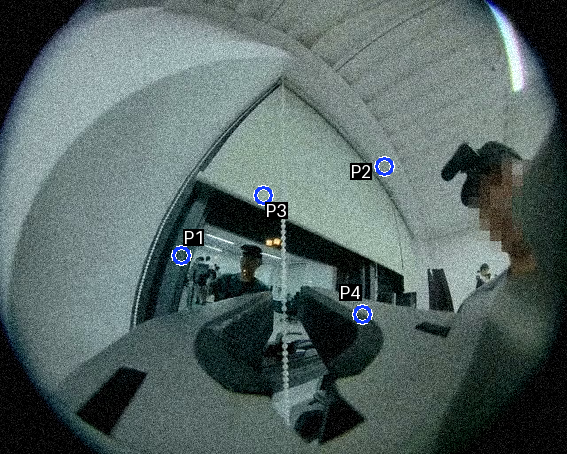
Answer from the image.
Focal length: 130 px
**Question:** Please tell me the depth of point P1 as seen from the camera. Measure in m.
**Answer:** 0.244

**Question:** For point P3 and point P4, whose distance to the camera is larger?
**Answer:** point P3

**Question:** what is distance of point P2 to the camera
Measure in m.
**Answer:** 1.093

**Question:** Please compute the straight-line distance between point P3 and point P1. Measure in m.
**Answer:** 0.237

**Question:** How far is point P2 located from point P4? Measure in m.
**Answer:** 1.554

